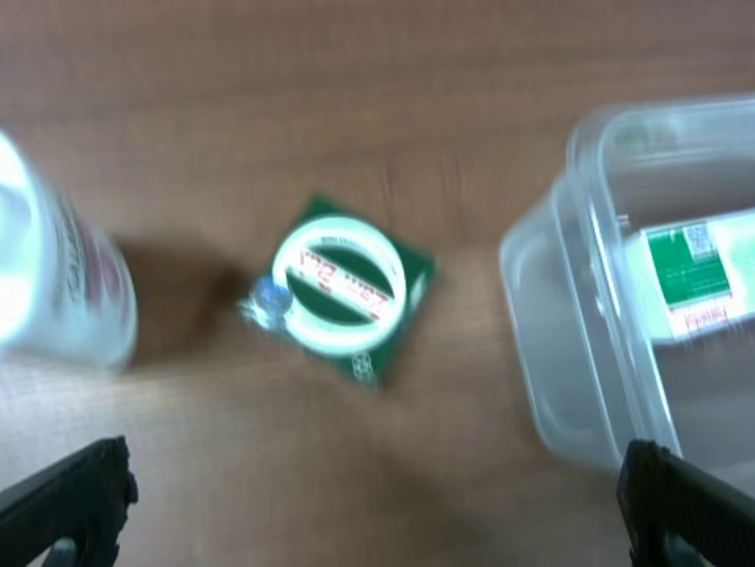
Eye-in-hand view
Ignoring sideways offset, the small green box @ (x=337, y=296) is ahead of the fingertips along the approach axis by 11.8 centimetres.
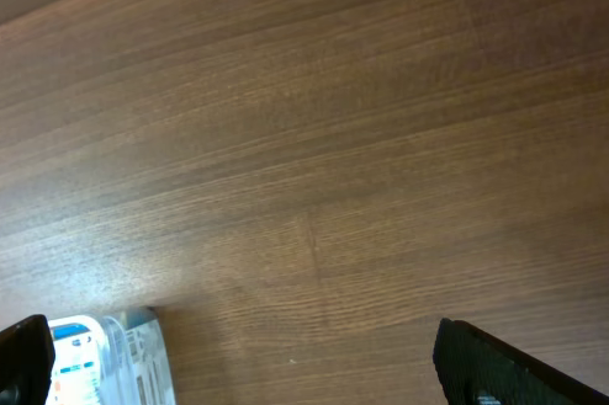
Ignoring sideways offset, the container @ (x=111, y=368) is ahead of the fingertips along the approach axis by 12.2 centimetres.
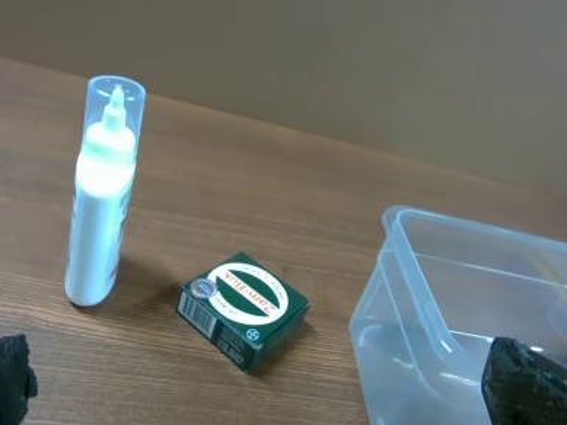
Ignoring sideways offset, the small green box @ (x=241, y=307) is ahead of the fingertips along the approach axis by 16.5 centimetres.
